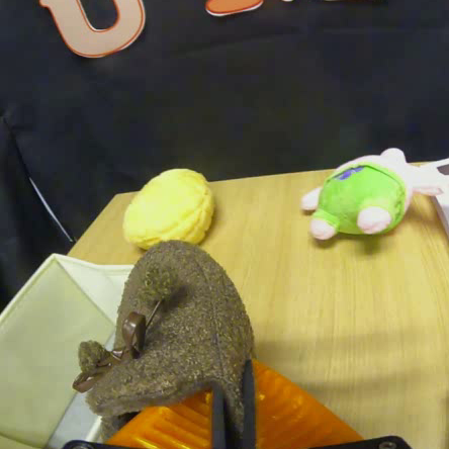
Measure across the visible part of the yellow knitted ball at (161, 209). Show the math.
True span ≈ 15.3 cm
Opposite edges: (123, 214), (214, 203)
Span in pixels = √((214 − 123)² + (214 − 203)²) = 92 px
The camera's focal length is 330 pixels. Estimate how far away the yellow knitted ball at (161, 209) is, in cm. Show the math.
Depth = focal length × true span ÷ span in pixels = 330 × 15.3 ÷ 92 = 54.9 cm
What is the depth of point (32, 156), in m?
0.90
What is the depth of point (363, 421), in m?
0.26
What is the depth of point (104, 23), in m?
0.61
